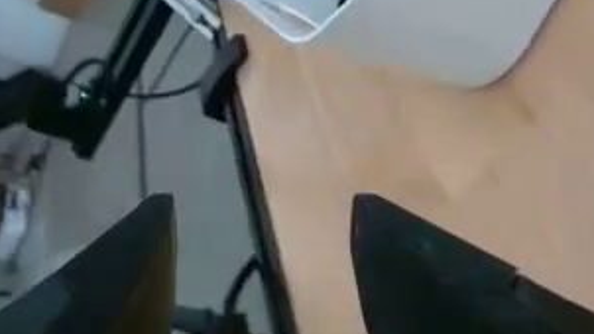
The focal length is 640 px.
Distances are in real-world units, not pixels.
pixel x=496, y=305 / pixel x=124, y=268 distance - 4.1 centimetres
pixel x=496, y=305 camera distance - 7.1 centimetres
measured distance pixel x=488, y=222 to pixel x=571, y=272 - 3.6 centimetres
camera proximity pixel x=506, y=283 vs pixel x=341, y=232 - Pixel x=506, y=283
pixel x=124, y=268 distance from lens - 7.6 centimetres
